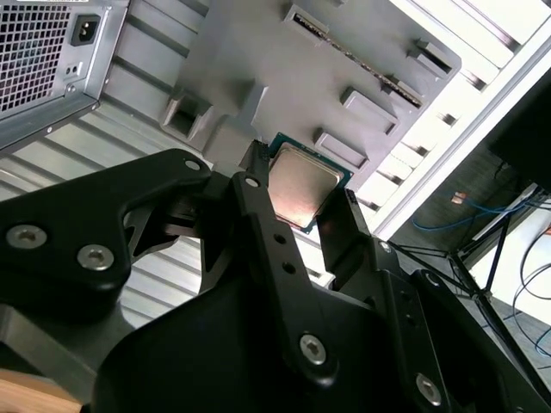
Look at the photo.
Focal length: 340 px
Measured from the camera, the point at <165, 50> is 315 millimeters away.
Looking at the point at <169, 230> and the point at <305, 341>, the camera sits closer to the point at <305, 341>.
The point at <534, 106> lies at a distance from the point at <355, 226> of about 1347 millimeters.
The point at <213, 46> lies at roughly 307 millimeters from the camera.
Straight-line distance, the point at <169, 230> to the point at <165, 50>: 267 millimeters.
